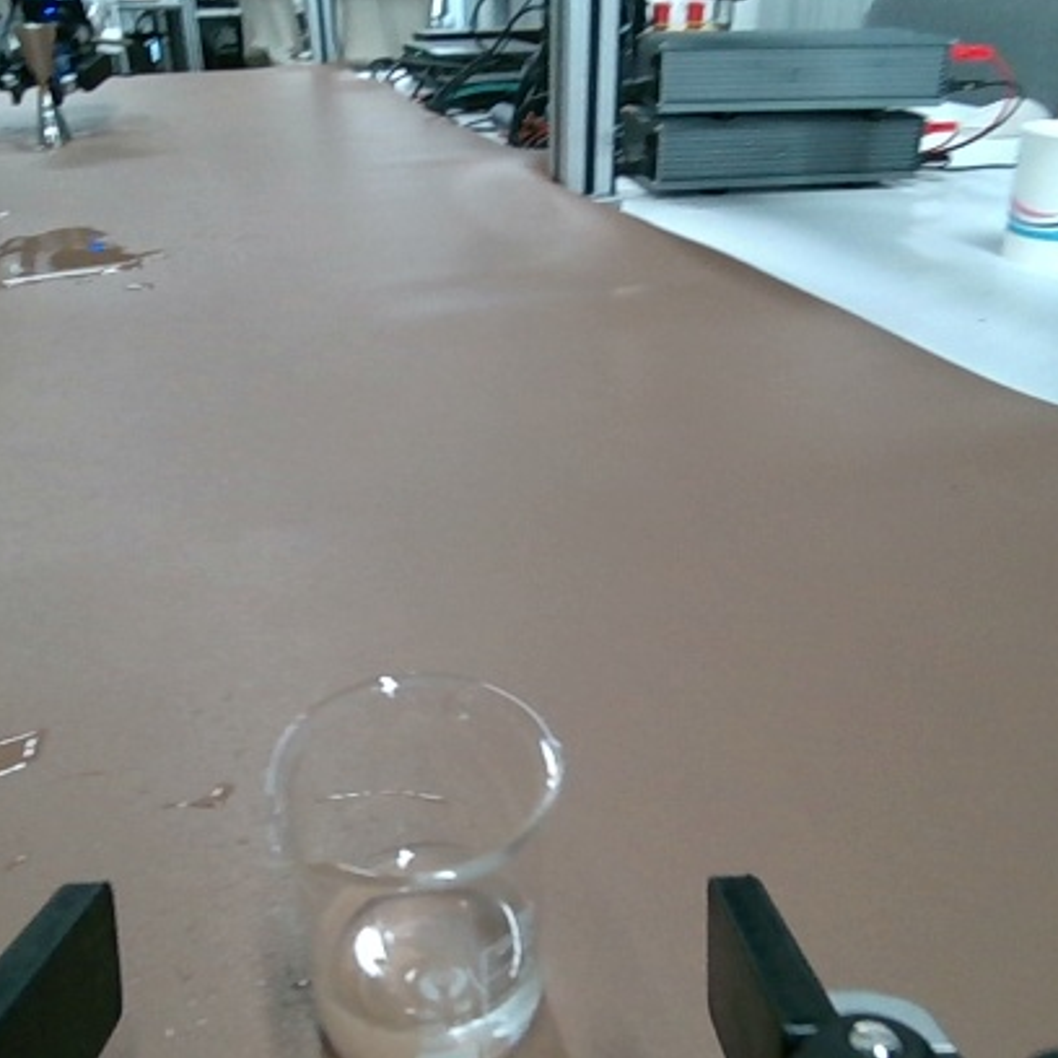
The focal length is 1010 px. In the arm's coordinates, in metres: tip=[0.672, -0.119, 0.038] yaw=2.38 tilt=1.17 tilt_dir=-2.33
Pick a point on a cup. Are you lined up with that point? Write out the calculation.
Cup: pixel (413, 916)
Spot straight below the gripper: (425, 1027)
Gap right in the image ≈ -0.004 m
Gap up in the image ≈ 0.029 m
Image right, in the arm's axes = (cos(yaw), sin(yaw)) = (cos(2.38), sin(2.38)) = (-0.724, 0.690)
Image up, in the arm's axes = (-sin(yaw), cos(yaw)) = (-0.690, -0.724)
Move = gap right · image right + gap up · image up = -0.004 · (-0.724, 0.690) + 0.029 · (-0.690, -0.724) = (-0.017, -0.024) m
Target = tip + move = (0.672, -0.119) + (-0.017, -0.024) = (0.655, -0.143) m
Length of the move = √((-0.017)² + (-0.024)²) = 0.029 m
Lined up (within 0.02 m)? 0.029 ≥ 0.02, so no
